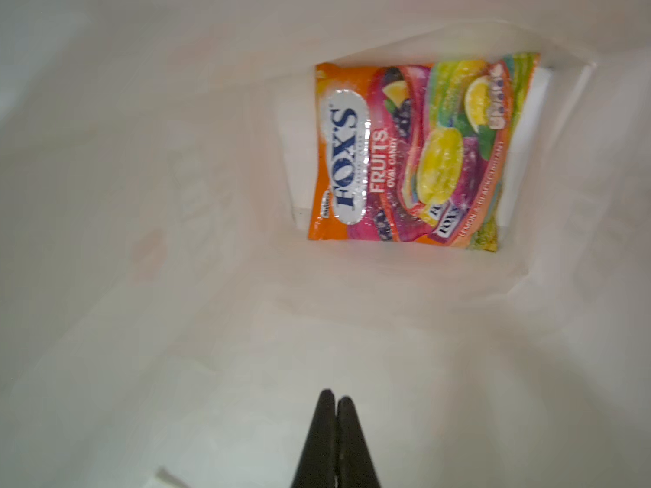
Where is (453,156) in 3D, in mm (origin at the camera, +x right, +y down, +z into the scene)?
(101, -65, 222)

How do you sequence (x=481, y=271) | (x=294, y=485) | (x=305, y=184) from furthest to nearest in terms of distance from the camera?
1. (x=305, y=184)
2. (x=481, y=271)
3. (x=294, y=485)

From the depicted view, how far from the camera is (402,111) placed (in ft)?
0.717

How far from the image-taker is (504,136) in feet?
0.686

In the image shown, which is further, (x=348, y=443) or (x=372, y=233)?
(x=372, y=233)

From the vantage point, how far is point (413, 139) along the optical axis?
224 millimetres

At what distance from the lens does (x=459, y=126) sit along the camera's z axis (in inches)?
8.41

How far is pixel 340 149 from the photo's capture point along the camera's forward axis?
9.68 inches

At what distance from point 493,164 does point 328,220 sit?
0.145 meters

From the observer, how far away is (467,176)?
0.738 ft

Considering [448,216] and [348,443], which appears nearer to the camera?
[348,443]

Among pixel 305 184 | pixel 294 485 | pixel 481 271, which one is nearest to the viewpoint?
pixel 294 485

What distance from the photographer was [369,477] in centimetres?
6.0

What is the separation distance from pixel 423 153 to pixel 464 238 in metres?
0.076

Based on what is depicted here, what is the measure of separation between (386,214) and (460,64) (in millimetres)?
118

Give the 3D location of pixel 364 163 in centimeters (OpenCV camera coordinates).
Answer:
(3.3, -6.3, 24.2)

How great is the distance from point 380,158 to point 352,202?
4.4 cm

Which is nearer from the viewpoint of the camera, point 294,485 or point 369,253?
point 294,485

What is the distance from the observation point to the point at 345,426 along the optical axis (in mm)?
76

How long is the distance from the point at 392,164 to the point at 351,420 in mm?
196

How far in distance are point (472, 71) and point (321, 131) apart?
0.121 meters

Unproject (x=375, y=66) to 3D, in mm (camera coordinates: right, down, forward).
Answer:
(38, -124, 214)

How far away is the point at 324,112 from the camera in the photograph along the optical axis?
0.239 metres
